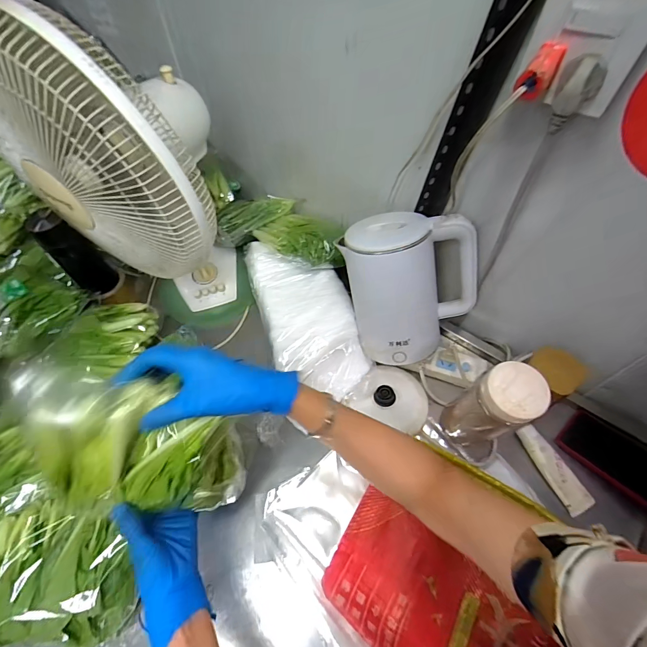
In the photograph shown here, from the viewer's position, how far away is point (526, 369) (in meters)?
0.409

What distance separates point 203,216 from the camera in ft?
1.441

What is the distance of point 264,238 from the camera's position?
0.708 m

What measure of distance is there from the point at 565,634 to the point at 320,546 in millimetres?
322

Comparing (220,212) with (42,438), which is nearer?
(42,438)

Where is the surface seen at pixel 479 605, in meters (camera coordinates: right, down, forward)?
(0.199, 0.358, 0.439)

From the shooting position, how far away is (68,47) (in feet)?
1.041

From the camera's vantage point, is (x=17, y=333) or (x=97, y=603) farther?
(x=17, y=333)

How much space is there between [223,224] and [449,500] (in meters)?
0.609

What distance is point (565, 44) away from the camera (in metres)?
0.303

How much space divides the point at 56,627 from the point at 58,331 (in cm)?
45.2

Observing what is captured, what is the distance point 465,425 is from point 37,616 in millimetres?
617

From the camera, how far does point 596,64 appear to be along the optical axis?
0.290 meters

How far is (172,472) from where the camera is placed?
33.8cm

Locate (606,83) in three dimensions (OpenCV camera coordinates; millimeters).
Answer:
(251, -213, 306)

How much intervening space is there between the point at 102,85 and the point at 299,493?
55.4cm

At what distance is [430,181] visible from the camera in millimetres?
508

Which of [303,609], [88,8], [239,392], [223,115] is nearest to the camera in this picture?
[239,392]

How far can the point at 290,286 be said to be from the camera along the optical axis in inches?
26.81

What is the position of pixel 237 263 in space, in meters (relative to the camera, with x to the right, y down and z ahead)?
(-0.185, -0.129, 0.742)

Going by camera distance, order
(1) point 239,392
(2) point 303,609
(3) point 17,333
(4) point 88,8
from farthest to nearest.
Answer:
(4) point 88,8 > (3) point 17,333 > (2) point 303,609 > (1) point 239,392

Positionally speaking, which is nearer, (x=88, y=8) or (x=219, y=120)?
(x=219, y=120)

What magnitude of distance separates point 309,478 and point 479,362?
0.355m
